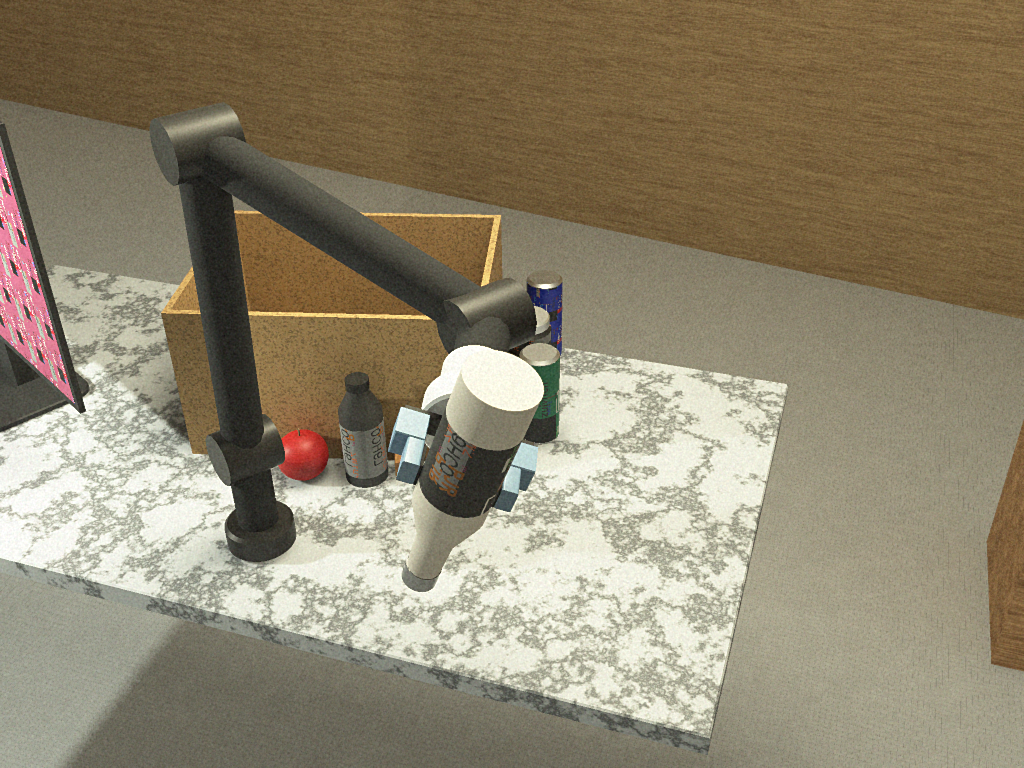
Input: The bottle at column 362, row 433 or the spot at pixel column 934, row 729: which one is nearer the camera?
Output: bottle at column 362, row 433
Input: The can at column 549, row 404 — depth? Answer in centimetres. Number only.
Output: 144
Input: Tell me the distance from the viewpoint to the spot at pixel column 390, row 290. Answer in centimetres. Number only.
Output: 99
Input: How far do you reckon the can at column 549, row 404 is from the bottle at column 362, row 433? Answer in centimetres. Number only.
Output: 25
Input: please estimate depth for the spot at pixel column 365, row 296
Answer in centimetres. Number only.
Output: 166
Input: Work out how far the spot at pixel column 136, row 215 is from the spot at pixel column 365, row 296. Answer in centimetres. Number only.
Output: 302
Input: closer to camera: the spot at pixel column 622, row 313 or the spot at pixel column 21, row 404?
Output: spot at pixel column 21, row 404
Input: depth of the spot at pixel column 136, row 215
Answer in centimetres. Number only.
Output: 434
